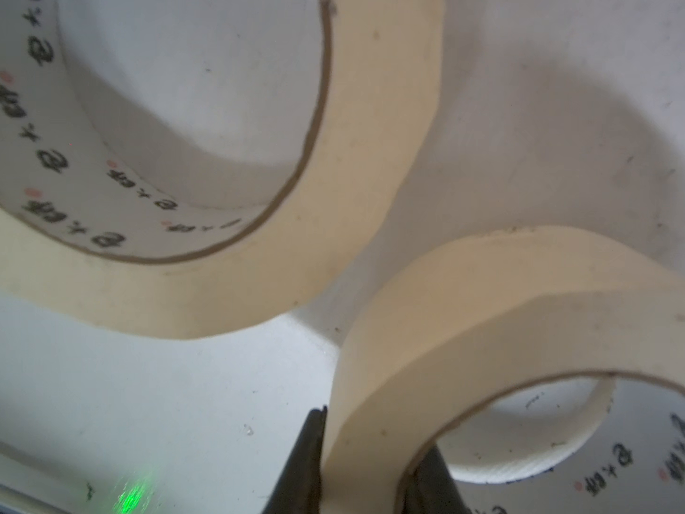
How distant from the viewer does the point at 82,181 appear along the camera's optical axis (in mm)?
85

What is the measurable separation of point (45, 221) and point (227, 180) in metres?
0.04

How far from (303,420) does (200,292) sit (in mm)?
84

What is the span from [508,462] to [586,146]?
0.12 m

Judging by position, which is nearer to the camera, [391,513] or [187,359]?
[391,513]

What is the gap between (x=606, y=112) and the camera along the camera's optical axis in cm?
8.0

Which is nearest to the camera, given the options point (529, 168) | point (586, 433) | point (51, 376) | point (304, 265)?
point (304, 265)

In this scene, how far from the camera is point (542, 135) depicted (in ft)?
0.28

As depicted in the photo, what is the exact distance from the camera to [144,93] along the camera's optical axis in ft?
0.30

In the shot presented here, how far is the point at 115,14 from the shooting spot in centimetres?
8.5

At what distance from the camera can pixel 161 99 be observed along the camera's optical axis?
9.2 cm

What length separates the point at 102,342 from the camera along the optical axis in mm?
127

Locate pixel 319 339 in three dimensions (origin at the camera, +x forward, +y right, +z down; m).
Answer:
(0.117, -0.008, 0.028)

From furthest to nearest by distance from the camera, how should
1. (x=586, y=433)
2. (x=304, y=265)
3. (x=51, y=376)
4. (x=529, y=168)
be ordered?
(x=51, y=376) > (x=586, y=433) > (x=529, y=168) > (x=304, y=265)

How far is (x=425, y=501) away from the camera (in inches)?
2.45

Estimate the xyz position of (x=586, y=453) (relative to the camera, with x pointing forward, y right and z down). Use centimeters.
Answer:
(10.9, 8.8, 6.6)

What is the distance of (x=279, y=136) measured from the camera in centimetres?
9.2

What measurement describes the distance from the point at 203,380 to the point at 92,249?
0.247 ft

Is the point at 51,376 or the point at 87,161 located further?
the point at 51,376

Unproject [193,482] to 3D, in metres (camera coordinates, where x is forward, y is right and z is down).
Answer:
(0.153, -0.068, 0.096)

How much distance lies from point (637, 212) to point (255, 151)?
0.12 meters

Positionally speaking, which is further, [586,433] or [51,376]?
[51,376]
